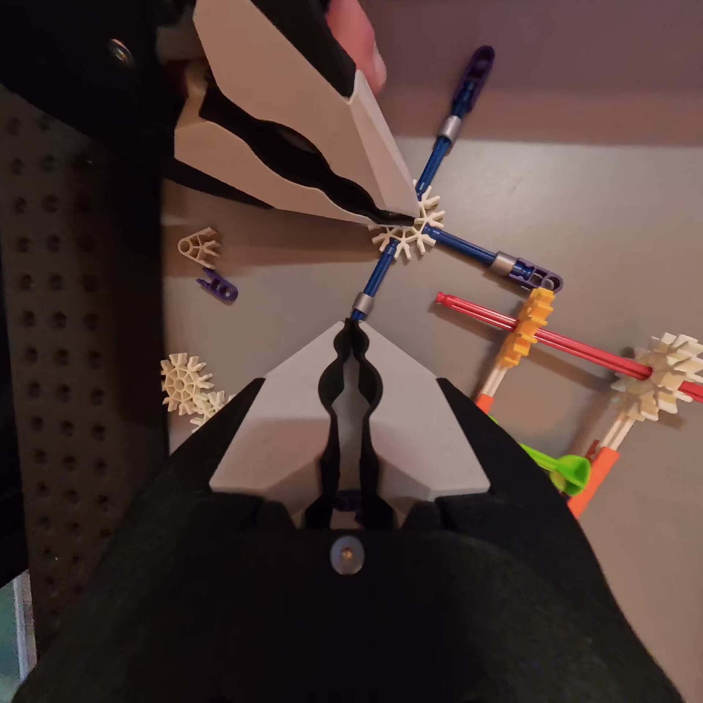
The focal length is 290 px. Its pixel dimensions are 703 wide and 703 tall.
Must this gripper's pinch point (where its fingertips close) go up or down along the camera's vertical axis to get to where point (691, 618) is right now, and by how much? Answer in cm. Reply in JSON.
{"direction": "down", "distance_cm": 14.7}

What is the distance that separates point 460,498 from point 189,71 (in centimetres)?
15.3

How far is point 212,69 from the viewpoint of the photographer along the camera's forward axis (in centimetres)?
8.3

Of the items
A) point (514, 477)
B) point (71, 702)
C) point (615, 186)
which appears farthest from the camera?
point (615, 186)

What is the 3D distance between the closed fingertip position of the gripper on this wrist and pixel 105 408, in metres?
0.152

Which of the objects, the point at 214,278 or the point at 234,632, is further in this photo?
the point at 214,278

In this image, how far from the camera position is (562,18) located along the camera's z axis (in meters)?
0.133

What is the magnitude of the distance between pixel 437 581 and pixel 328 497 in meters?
0.138

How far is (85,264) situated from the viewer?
0.164 meters

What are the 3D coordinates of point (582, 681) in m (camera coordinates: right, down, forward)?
(0.030, 0.042, 0.038)

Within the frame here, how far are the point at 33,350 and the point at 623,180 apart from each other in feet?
1.071

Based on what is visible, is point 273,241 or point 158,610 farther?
point 273,241

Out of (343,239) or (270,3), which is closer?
(270,3)

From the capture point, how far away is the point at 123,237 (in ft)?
0.536

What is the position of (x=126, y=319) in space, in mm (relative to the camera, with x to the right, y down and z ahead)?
(-128, -18, 167)

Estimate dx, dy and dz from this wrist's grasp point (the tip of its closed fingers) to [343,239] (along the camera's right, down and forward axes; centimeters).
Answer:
(-0.5, -4.6, 0.7)

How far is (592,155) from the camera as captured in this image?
136mm

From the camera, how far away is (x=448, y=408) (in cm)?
8.4

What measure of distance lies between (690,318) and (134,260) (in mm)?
282

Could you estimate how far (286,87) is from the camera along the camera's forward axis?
0.285ft

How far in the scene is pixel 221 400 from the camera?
0.177 metres

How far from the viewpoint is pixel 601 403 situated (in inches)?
5.71

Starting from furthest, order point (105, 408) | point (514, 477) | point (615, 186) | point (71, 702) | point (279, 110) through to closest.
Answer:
1. point (105, 408)
2. point (615, 186)
3. point (279, 110)
4. point (514, 477)
5. point (71, 702)

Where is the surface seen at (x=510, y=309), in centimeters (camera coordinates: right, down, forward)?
(8.0, -2.1, 14.8)

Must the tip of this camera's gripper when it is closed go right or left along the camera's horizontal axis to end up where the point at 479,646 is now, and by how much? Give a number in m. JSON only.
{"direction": "right", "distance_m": 0.017}

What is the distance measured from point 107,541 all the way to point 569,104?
1.118 feet

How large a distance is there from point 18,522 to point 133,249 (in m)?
0.238
